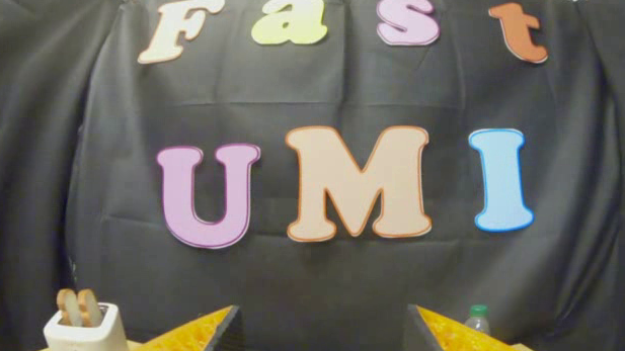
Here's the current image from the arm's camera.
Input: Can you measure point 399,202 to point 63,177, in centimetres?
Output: 106.7 cm.
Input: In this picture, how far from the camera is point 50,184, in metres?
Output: 0.839 m.
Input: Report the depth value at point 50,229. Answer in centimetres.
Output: 80.8 cm.
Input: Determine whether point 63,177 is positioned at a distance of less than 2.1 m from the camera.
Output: Yes.
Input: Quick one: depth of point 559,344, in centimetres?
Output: 61.3 cm.
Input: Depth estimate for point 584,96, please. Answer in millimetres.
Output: 751 mm.
